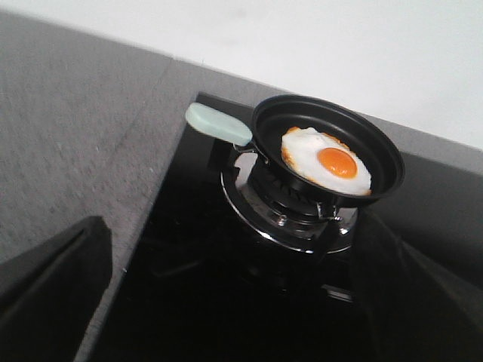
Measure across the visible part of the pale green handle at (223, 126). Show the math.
Actual size ≈ 6.1 cm
Opposite edges: (186, 111), (250, 138)
Size in the image = √((250 - 186)² + (138 - 111)²) = 69 px
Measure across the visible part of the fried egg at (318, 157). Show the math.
Actual size ≈ 9.7 cm
Opposite edges: (282, 142), (370, 179)
Size in the image = √((370 - 282)² + (179 - 142)²) = 95 px
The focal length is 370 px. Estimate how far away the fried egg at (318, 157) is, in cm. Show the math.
Depth = focal length · actual size / size in the image = 370 · 9.7 / 95 = 37.8 cm
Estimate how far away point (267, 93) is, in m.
0.630
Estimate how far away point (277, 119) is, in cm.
42.8
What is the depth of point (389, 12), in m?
0.561
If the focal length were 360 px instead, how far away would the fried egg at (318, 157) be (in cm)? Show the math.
Depth = focal length · actual size / size in the image = 360 · 9.7 / 95 = 36.8 cm
